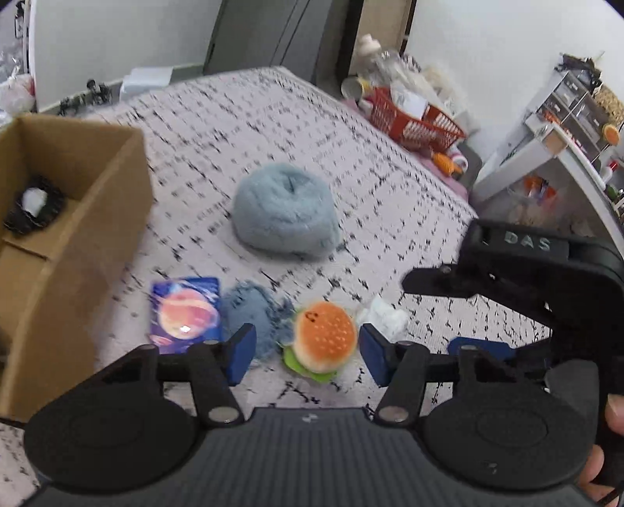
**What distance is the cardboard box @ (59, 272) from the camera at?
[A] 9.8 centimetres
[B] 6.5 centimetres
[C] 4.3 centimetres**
A

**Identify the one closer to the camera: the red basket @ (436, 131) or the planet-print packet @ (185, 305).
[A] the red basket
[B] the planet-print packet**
B

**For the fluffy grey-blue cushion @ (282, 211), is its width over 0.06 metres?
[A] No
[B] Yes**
B

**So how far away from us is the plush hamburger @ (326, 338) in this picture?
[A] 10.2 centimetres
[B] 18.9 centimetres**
B

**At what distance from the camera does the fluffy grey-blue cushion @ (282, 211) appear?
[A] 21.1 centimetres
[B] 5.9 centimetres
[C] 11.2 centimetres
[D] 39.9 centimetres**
A

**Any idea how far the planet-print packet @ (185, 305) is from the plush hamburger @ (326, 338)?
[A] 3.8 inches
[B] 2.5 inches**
A

